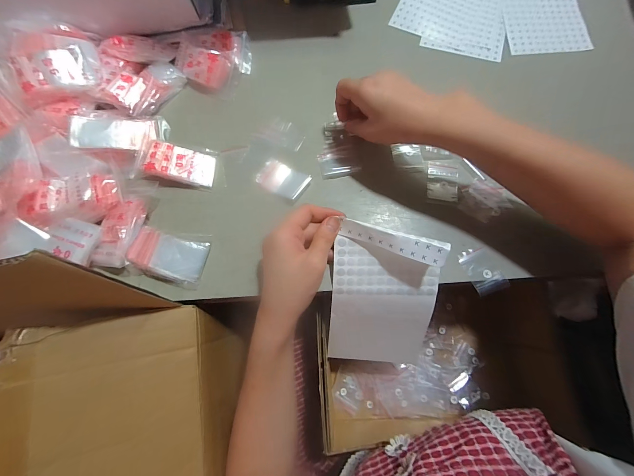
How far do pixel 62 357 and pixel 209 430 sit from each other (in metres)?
0.169

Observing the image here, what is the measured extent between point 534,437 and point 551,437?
13 millimetres

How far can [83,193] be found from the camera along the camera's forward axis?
31.6 cm

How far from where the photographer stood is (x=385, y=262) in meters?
0.314

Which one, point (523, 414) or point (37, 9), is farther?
point (37, 9)

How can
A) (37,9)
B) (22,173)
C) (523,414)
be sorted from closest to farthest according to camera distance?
(523,414)
(22,173)
(37,9)

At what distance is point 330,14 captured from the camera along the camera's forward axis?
0.460 metres

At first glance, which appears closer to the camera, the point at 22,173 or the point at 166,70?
the point at 22,173

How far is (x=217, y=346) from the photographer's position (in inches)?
14.23

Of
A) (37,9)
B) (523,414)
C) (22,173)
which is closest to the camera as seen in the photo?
(523,414)

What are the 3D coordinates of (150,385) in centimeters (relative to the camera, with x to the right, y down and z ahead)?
(-18.2, 16.0, 29.3)

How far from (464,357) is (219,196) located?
436 millimetres

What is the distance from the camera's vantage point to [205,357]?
33.2 cm

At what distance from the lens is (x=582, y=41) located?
415mm

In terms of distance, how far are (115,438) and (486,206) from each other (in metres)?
0.484

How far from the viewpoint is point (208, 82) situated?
392 mm

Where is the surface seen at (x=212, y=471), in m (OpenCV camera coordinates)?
(-0.116, 0.259, 0.300)

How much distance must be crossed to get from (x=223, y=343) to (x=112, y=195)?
0.236m

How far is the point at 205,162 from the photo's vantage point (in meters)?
0.361

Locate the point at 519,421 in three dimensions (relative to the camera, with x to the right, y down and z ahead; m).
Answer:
(0.186, 0.168, 0.247)

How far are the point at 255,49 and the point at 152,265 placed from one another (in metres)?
0.351

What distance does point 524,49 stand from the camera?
1.362ft

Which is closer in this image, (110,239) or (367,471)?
(367,471)
